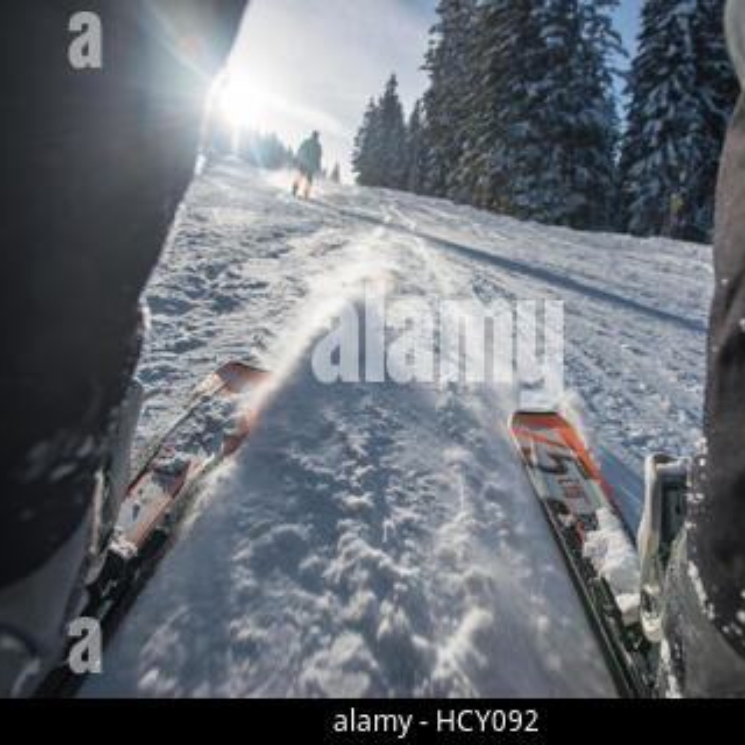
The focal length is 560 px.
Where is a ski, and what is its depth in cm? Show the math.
Pixel: (164, 499)
Opposite edges: (45, 694), (243, 364)
Apparent span = √((243 - 45)² + (694 - 364)²) = 385 px
Real span ≈ 58.7 cm
Distance from the camera = focal length × real span / apparent span = 560 × 58.7 / 385 = 85.4 cm
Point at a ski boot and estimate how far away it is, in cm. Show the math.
Pixel: (660, 536)
Opposite edges: (650, 641), (667, 455)
Apparent span = √((667 - 650)² + (641 - 455)²) = 187 px
Real span ≈ 26.6 cm
Distance from the camera = focal length × real span / apparent span = 560 × 26.6 / 187 = 79.7 cm
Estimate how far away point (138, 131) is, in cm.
44.4
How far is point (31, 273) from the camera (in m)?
0.415
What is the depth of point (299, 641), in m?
0.637
